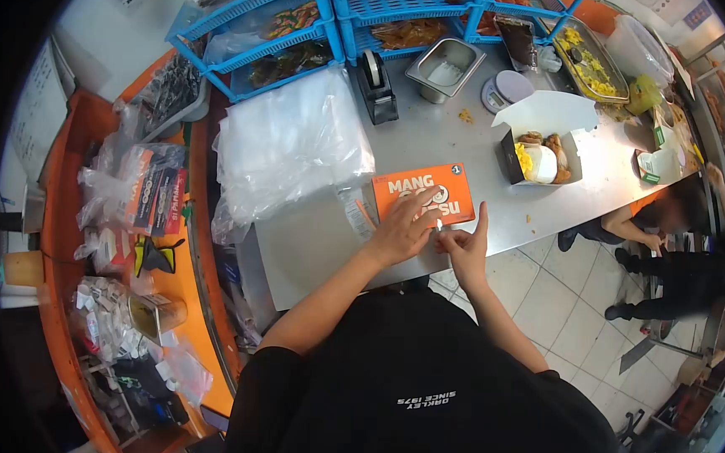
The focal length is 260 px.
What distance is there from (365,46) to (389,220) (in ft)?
1.677

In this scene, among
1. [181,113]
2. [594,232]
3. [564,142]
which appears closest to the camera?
[564,142]

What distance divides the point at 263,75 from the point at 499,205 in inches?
26.53

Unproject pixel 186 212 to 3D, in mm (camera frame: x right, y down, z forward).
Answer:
(-492, -44, 592)

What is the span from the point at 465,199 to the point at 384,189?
14.8cm

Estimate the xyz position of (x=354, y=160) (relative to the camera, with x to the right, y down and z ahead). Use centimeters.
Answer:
(-1.6, -12.5, 48.0)

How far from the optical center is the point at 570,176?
0.426m

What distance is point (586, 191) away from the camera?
461 millimetres

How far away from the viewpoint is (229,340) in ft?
2.030

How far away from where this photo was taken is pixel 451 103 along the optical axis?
54.0 centimetres

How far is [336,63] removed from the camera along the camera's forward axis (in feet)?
1.582

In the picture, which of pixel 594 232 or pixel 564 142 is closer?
pixel 564 142

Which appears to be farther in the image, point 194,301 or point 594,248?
point 594,248

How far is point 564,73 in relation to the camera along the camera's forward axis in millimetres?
498

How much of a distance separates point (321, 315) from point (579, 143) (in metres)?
0.740

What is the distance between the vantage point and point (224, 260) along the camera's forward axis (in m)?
1.049

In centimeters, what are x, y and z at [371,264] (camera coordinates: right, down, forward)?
(1.5, 6.1, 41.4)

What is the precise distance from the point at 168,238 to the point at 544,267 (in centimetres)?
177.8

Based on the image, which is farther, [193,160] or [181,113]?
[193,160]

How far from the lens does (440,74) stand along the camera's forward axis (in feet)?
1.701

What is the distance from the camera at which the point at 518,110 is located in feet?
1.306

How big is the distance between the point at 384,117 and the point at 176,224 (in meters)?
0.599

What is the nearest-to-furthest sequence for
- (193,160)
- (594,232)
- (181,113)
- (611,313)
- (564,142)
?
(564,142) → (181,113) → (193,160) → (594,232) → (611,313)
